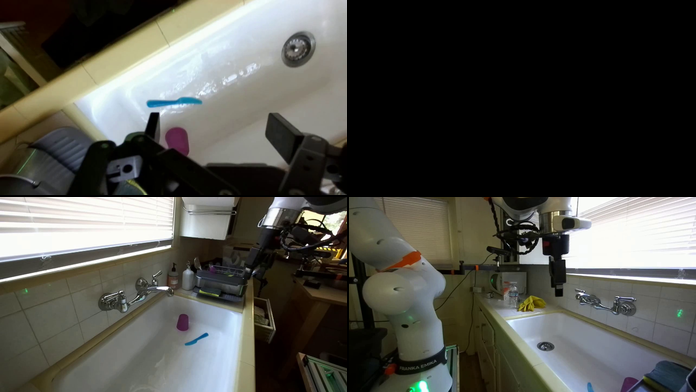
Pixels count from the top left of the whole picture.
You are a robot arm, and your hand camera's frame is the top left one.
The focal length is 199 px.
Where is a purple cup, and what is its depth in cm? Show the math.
Position in the image: (177, 139)
Endpoints: (166, 142), (188, 140)
Span in the image = sqrt((188 - 166)^2 + (142 - 140)^2) = 22 px
Physical span ≈ 7.1 cm
Distance = focal length * physical span / span in the image = 199 * 7.1 / 22 = 64.2 cm
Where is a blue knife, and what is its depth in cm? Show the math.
Position in the image: (175, 102)
Endpoints: (146, 104), (200, 100)
Span in the image = sqrt((200 - 146)^2 + (104 - 100)^2) = 54 px
Physical span ≈ 17.1 cm
Distance = focal length * physical span / span in the image = 199 * 17.1 / 54 = 63.0 cm
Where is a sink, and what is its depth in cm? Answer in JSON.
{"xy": [244, 113], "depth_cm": 67.7}
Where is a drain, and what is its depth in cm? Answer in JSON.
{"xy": [298, 49], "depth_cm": 61.6}
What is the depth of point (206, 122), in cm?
67.1
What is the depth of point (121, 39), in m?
0.36
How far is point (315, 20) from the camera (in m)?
0.58
